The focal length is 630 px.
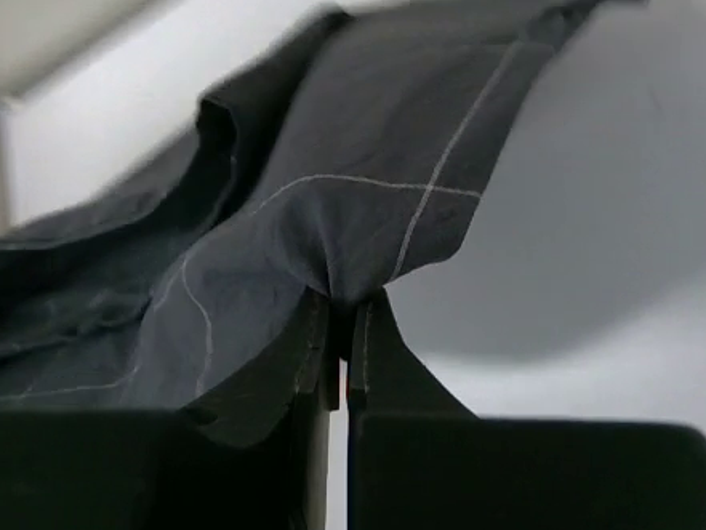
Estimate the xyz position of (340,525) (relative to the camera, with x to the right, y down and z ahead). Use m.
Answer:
(-0.001, 0.023, 0.057)

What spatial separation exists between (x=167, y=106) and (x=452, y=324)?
386 mm

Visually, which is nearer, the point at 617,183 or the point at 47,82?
the point at 617,183

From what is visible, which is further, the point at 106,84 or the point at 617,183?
the point at 106,84

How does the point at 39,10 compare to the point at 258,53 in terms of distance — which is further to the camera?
the point at 39,10

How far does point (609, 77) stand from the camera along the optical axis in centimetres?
40.3

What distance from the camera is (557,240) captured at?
1.397 feet

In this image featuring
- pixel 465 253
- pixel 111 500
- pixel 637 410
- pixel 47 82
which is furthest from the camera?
pixel 47 82

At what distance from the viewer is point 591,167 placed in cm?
41.1

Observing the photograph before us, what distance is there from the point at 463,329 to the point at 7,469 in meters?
0.446

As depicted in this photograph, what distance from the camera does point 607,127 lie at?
1.328 ft

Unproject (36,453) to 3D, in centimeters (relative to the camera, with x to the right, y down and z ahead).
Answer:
(-1.7, 1.0, 3.4)

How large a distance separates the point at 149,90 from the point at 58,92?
0.179m

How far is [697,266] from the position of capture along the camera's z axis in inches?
14.90

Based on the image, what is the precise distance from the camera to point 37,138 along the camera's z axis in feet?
2.611

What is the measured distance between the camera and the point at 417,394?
85 millimetres

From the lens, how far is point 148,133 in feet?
2.201

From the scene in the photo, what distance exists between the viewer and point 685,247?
0.382m

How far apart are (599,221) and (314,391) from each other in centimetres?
36.6

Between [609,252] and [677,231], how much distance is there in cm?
4.4

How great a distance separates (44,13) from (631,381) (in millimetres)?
682

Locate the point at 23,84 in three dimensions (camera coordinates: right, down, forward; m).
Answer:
(-0.434, -0.238, 0.819)

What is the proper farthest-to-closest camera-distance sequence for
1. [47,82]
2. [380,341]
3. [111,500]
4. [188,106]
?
1. [47,82]
2. [188,106]
3. [380,341]
4. [111,500]
